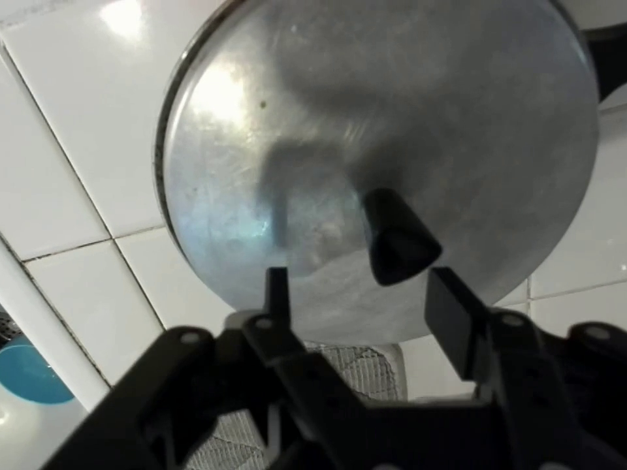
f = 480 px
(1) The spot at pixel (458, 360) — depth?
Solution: Approx. 14.5cm
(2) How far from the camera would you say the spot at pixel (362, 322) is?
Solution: Approx. 20.2cm
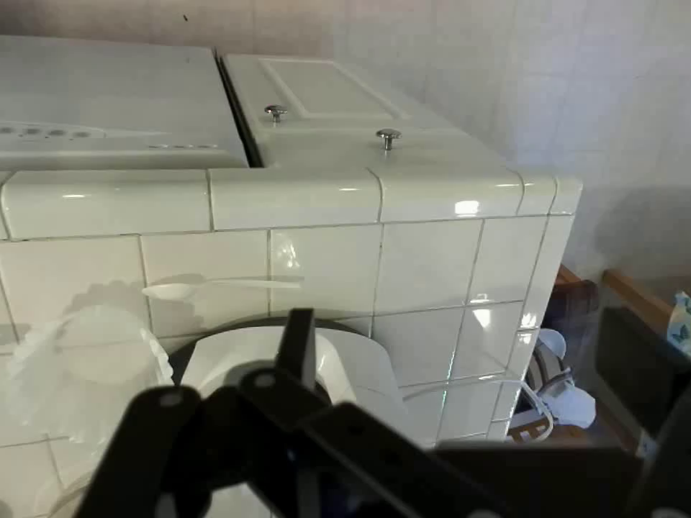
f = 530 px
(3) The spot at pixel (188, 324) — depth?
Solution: Approx. 51.8cm
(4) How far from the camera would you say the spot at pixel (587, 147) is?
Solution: Approx. 132.3cm
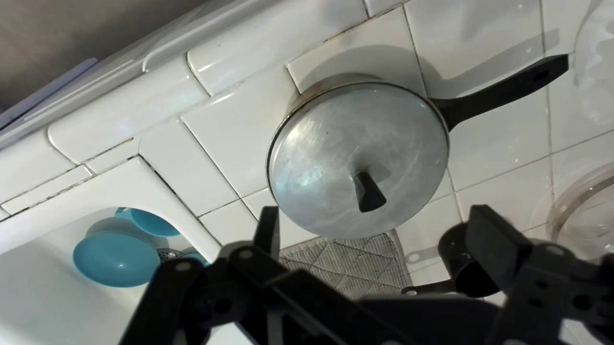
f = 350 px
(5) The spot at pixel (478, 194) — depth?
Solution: Approx. 41.6cm
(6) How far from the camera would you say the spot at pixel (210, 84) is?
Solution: Approx. 31.4cm
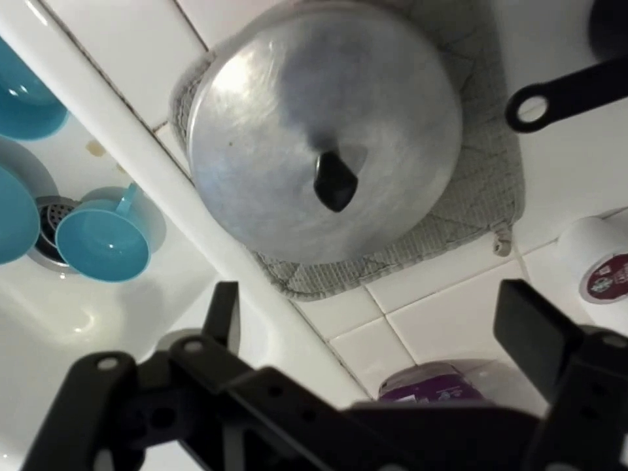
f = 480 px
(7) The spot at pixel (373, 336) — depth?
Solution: Approx. 40.7cm
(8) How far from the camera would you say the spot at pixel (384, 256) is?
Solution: Approx. 34.3cm
